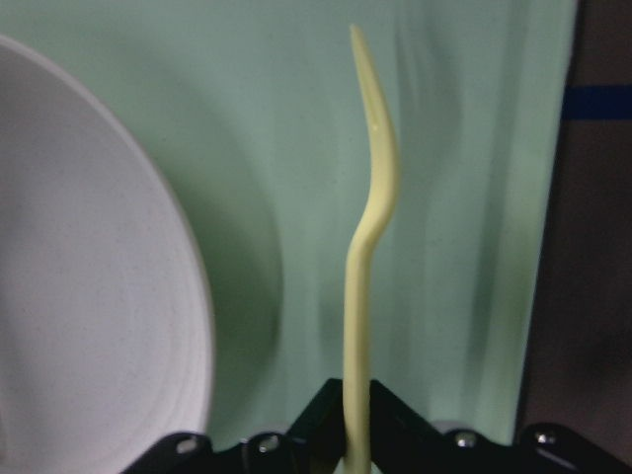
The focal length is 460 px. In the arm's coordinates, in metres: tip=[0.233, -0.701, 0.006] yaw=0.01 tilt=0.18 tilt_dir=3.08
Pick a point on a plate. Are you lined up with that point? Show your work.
Plate: at (106, 335)
Where the gripper would land: (352, 403)
Error right in the picture ≈ -0.093 m
Error up in the picture ≈ 0.022 m
Picture right, in the arm's axes = (cos(yaw), sin(yaw)) = (cos(0.01), sin(0.01)) = (1.000, 0.010)
Picture up, in the arm's axes = (-sin(yaw), cos(yaw)) = (-0.010, 1.000)
Move = error right × picture right + error up × picture up = -0.093 × (1.000, 0.010) + 0.022 × (-0.010, 1.000) = (-0.093, 0.021) m
Goal = tip + move = (0.233, -0.701) + (-0.093, 0.021) = (0.140, -0.680) m
Distance to move = √((-0.093)² + 0.021²) = 0.095 m
Lined up (within 0.02 m)? 0.095 ≥ 0.02, so no
